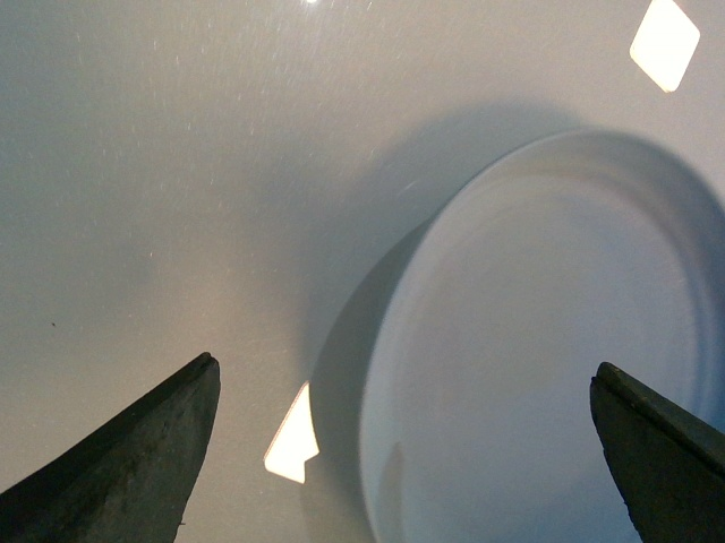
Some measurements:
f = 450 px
* **the white table at 171,170 camera distance:** 13.4 centimetres.
* **pixel 228,82 camera distance:** 13.8 centimetres.
* **the pale plate at 545,362 camera distance:** 18.5 centimetres.
* **pixel 127,384 camera distance:** 13.2 centimetres.
* **pixel 404,371 camera distance:** 16.2 centimetres.
